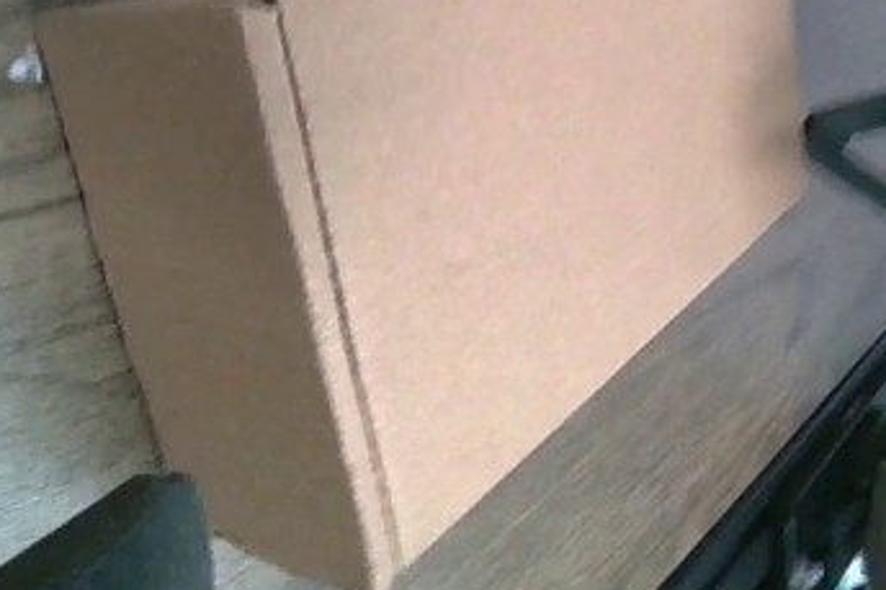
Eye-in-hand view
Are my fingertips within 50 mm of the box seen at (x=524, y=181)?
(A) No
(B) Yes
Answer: (A)
